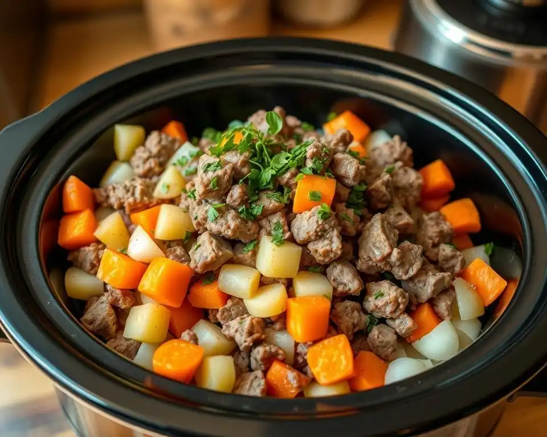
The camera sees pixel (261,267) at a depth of 53 cm.
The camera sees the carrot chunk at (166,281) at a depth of 52 cm.
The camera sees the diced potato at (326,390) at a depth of 50 cm.
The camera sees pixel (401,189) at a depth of 59 cm.
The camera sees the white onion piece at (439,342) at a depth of 53 cm.
